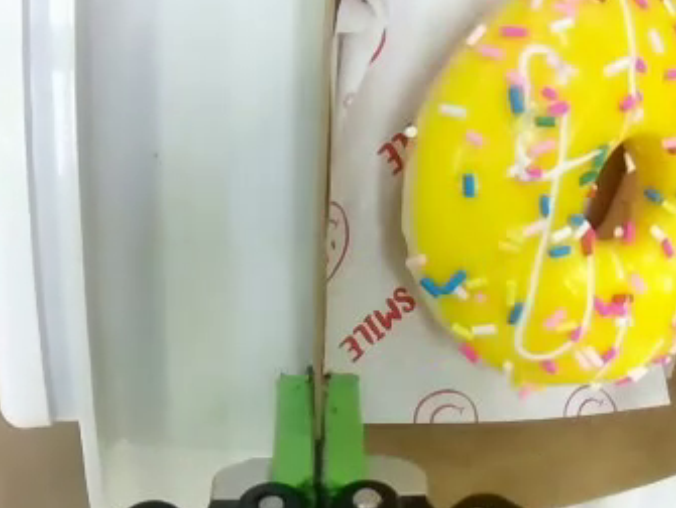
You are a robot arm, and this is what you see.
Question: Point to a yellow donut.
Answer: (501, 152)

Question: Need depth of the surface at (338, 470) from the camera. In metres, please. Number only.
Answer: 0.112

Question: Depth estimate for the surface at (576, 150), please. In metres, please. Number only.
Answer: 0.130

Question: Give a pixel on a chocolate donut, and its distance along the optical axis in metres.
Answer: Not in the image

